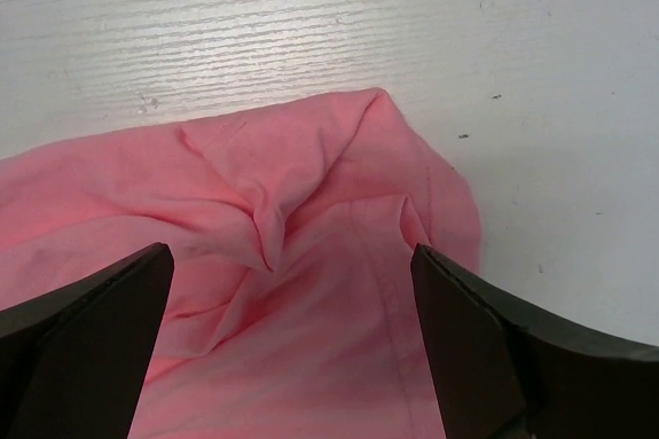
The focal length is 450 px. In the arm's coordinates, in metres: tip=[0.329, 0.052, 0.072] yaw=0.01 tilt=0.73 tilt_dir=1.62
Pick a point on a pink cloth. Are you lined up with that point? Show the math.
Pink cloth: pixel (290, 210)
Where the gripper would land if lowered vertically: (300, 224)
Offset right in the image ≈ -0.005 m
Offset up in the image ≈ 0.007 m
Image right, in the arm's axes = (cos(yaw), sin(yaw)) = (cos(0.01), sin(0.01)) = (1.000, 0.010)
Image up, in the arm's axes = (-sin(yaw), cos(yaw)) = (-0.010, 1.000)
Move = offset right × image right + offset up × image up = -0.005 × (1.000, 0.010) + 0.007 × (-0.010, 1.000) = (-0.005, 0.007) m
Goal = tip + move = (0.329, 0.052) + (-0.005, 0.007) = (0.324, 0.059) m
Length of the move = √((-0.005)² + 0.007²) = 0.009 m
Lined up (within 0.02 m)? 0.009 < 0.02, so yes
